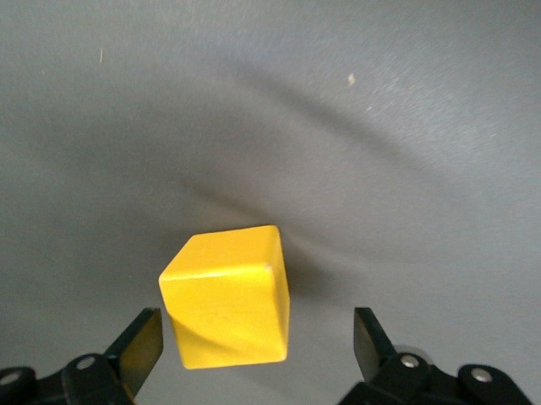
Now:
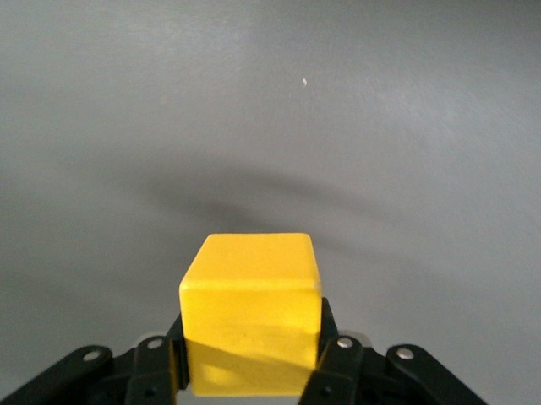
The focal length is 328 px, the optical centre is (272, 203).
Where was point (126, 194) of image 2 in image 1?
[18, 199]
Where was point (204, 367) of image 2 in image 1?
moved
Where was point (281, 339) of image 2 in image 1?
moved
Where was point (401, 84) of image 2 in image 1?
[496, 119]
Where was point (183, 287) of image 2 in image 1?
moved
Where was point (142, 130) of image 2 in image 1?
[58, 99]
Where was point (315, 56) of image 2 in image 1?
[377, 43]
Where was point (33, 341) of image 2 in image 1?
out of view
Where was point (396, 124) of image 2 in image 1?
[472, 177]
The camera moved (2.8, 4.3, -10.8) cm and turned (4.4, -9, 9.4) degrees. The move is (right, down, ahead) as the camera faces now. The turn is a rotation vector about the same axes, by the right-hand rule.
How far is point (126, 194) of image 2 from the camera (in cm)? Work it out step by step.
Same point in image 1: (18, 199)
Lens distortion: small
With the camera's turn undone = (18, 199) rotated by (-4.4, 9, -9.4) degrees = (95, 257)
Shift in y = 257 - 194 = 63 px
Pixels from centre = 257 - 203 = 54 px
Depth = (focal length * move down - pixels from centre * move ahead) / shift = (328 * 4.3 - 54 * (-10.8)) / 63 = (1410.4 - (-583.2)) / 63 = 1993.6 / 63 = 31.6 cm
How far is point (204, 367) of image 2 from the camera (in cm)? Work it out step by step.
Same point in image 1: it moved, so can't triangulate
Depth by eye: about 12.0 cm
